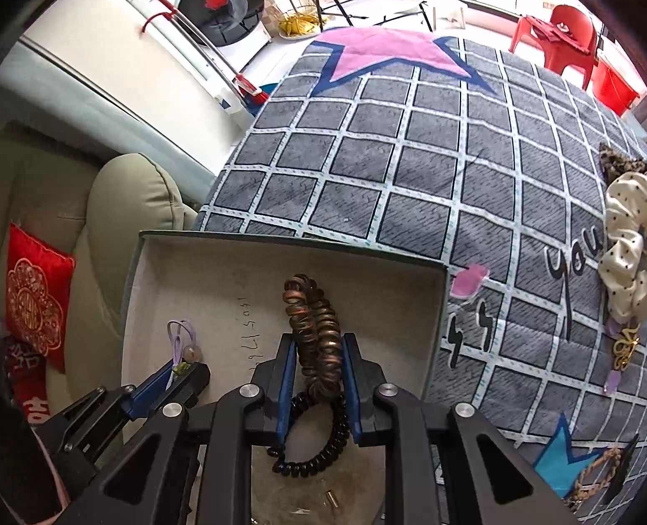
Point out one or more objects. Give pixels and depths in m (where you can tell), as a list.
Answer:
- braided ring (597, 472)
- black bead bracelet (318, 447)
- grey checked cloth (427, 169): 0.145 m
- brown spiral hair tie (315, 322)
- shallow beige box (248, 260): 0.150 m
- cream dotted scrunchie (626, 243)

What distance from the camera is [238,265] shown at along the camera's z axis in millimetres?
156

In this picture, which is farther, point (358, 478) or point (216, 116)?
point (216, 116)

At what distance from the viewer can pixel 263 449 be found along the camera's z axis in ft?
0.414

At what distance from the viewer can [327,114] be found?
179 millimetres

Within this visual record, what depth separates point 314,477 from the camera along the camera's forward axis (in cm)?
11.4

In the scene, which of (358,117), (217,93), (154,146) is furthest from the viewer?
(217,93)

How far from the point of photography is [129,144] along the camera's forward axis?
50.4 centimetres

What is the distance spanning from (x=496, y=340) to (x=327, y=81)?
240 millimetres

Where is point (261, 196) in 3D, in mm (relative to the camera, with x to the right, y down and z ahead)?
(-44, -48, 175)

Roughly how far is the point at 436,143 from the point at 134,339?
0.272m

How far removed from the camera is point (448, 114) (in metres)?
0.151

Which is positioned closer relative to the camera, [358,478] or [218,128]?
[358,478]

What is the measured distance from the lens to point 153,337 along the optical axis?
0.565 ft

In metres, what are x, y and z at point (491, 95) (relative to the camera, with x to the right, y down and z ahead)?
(0.142, -0.144, 0.146)

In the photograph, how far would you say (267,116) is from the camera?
7.81 inches

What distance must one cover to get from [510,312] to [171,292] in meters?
0.231

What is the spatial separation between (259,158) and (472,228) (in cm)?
15.9
